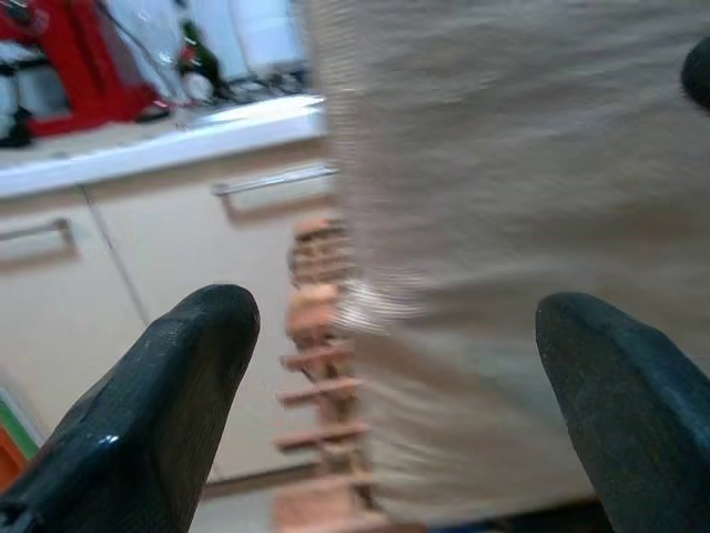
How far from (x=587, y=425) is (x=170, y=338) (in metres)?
0.076

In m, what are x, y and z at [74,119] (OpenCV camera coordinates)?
(-0.558, -0.291, 0.878)

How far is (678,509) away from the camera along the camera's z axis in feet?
0.201

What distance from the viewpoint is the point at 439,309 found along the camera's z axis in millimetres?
175

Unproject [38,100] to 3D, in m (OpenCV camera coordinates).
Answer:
(-0.669, -0.349, 0.932)

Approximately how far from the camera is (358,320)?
0.187 m

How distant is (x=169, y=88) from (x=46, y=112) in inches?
10.35

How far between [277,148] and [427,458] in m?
0.510

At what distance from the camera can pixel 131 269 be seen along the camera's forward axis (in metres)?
0.711

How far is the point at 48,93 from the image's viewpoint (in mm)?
928

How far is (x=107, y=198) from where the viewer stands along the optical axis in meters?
0.657

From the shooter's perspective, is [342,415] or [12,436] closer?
[342,415]

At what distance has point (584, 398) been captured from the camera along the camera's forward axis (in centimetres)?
8.4

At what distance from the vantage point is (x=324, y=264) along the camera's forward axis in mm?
558

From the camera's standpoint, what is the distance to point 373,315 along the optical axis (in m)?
0.183

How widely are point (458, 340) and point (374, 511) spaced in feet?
0.459

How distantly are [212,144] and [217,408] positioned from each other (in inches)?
23.86

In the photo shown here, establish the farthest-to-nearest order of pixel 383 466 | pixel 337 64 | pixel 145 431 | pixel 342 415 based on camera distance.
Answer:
pixel 342 415 > pixel 383 466 > pixel 337 64 > pixel 145 431

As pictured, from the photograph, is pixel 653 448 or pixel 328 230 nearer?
pixel 653 448

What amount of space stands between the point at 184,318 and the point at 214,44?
3.316ft

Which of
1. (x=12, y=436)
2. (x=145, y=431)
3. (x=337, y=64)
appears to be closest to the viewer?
(x=145, y=431)

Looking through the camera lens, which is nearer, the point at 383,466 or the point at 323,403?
the point at 383,466

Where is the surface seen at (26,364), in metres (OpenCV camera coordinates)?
(-0.581, 0.170, 0.781)
